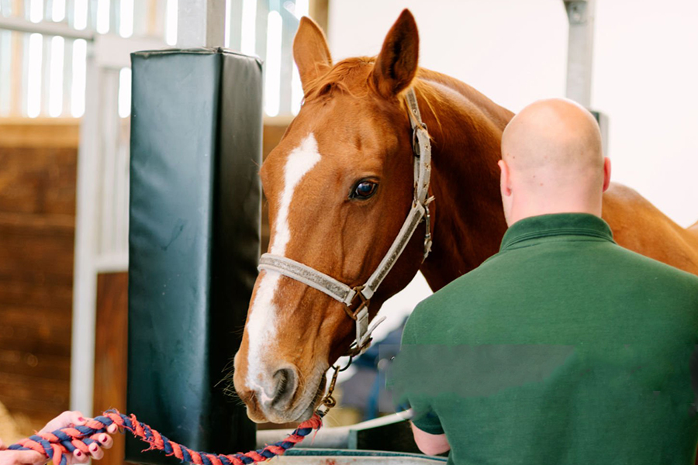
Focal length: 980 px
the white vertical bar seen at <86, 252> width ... 0.04 metres.
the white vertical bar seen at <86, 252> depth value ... 2.66 metres.
